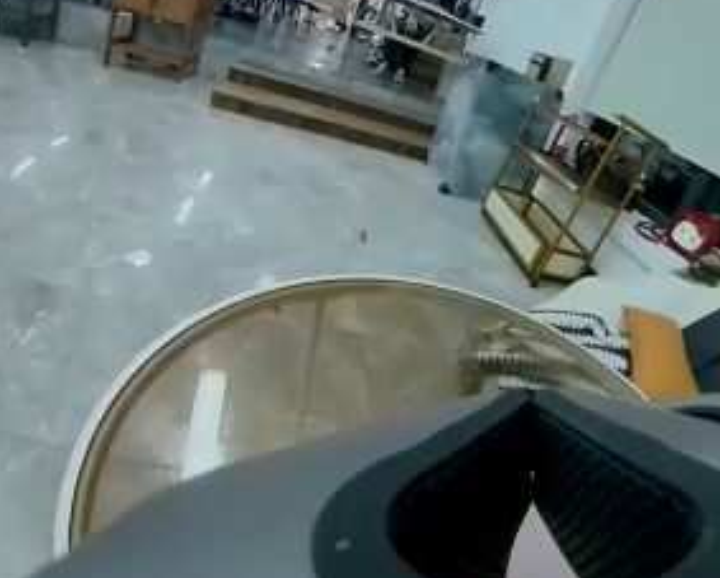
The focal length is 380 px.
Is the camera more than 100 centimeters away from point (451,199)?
Yes.

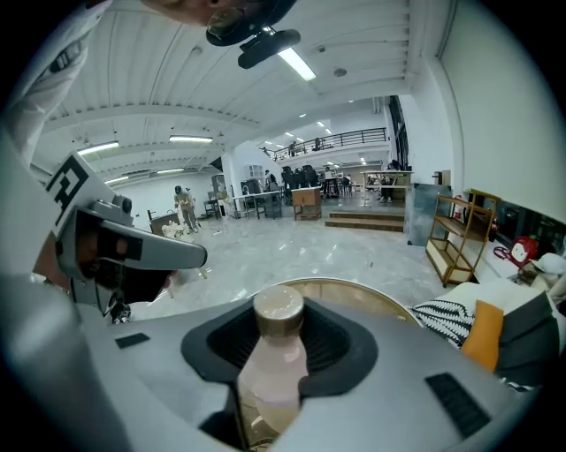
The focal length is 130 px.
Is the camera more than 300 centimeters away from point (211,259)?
No.

